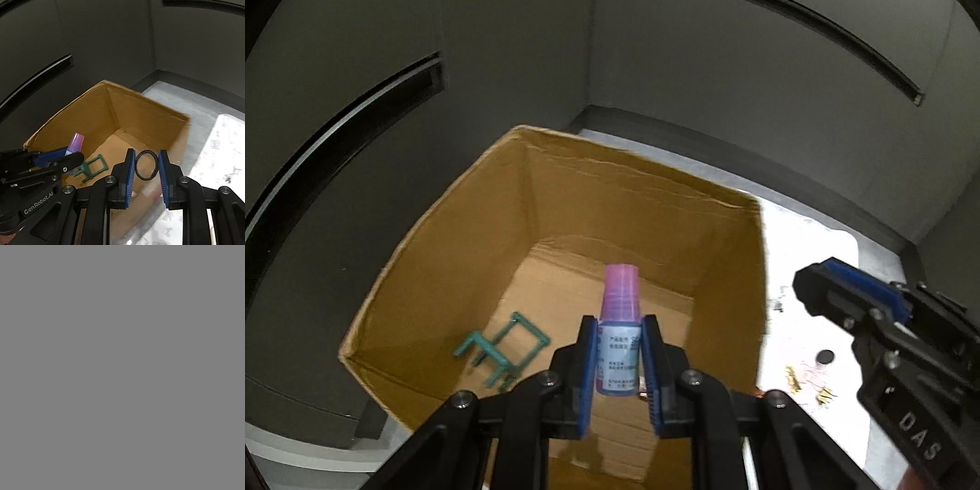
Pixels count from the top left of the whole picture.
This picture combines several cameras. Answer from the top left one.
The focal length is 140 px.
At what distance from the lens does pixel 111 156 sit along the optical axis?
1.459ft

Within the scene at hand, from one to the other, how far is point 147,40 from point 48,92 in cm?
42.4

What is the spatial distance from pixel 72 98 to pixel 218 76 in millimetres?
523

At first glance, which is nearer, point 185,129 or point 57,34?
point 185,129

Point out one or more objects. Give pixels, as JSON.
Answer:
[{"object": "black ring", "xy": [146, 164]}]

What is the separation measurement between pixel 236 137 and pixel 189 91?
32.5cm

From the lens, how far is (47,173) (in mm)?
103

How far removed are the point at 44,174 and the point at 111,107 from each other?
355mm

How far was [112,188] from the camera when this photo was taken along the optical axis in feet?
0.25

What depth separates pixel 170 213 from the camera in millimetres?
288

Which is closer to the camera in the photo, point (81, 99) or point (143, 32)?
point (81, 99)

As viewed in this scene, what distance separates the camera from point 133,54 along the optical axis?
0.47 metres

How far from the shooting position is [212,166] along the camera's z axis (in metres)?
0.34

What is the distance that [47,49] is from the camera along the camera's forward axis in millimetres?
268

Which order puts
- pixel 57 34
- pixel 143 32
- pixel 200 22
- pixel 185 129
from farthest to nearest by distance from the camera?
pixel 143 32, pixel 200 22, pixel 57 34, pixel 185 129

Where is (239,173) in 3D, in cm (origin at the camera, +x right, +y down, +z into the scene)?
(35.4, 16.7, 28.6)

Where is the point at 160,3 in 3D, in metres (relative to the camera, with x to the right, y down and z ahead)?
(0.121, -0.454, 0.360)

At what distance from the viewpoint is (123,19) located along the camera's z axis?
36.6cm
